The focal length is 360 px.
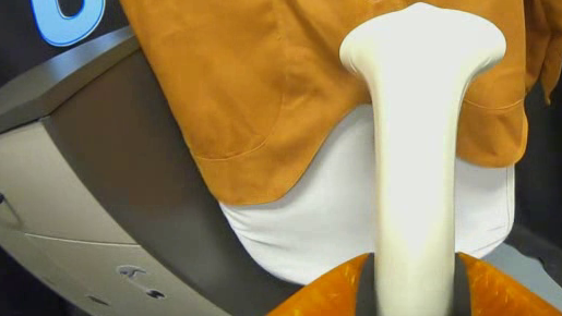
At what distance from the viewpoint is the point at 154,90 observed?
1.226 feet

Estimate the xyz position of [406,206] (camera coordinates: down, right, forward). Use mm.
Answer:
(21, 44, 123)

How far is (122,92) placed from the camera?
1.081 feet

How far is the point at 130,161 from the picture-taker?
34.4 centimetres

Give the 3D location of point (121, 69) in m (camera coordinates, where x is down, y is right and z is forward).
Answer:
(-0.089, -0.167, 0.324)

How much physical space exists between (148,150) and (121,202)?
7.2cm

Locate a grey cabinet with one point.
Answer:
(59, 179)

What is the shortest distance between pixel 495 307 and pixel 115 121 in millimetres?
337

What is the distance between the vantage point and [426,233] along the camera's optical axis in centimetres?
11.7

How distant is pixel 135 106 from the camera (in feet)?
1.146

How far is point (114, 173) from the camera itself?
32.2cm

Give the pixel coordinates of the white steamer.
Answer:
(417, 157)

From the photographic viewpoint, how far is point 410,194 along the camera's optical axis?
124 mm

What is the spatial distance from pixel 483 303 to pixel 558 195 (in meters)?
0.914

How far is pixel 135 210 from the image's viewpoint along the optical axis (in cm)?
34.8
